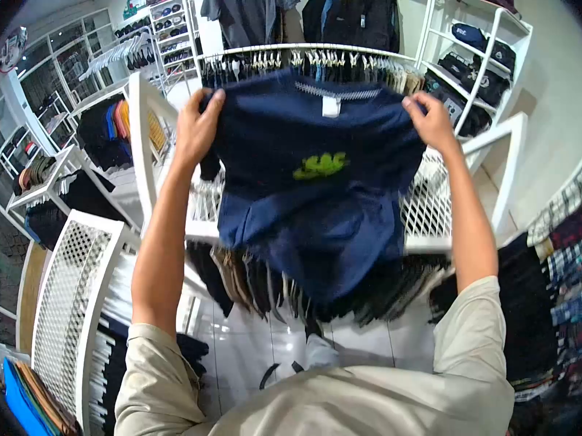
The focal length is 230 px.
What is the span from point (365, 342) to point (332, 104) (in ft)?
4.756

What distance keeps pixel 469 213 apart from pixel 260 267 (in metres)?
0.544

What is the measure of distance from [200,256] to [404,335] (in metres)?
1.423

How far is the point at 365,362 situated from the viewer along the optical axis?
3.996 feet

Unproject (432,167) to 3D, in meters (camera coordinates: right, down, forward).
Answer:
(0.486, -0.175, 0.647)

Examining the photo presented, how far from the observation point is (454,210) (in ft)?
1.007

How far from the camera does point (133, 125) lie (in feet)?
1.293

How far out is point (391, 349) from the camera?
4.040 feet

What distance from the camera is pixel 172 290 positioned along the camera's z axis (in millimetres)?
289

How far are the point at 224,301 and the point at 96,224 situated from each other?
0.593 metres

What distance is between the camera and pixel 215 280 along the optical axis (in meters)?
0.748

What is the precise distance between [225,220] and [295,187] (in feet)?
0.590

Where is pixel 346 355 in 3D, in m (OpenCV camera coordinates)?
(0.367, 0.918, 1.255)

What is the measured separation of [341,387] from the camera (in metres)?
0.304

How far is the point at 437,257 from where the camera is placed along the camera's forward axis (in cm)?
59.7

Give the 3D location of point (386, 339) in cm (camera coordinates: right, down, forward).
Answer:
(64.8, 82.8, 126.5)

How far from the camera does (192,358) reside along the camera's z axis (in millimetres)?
1093
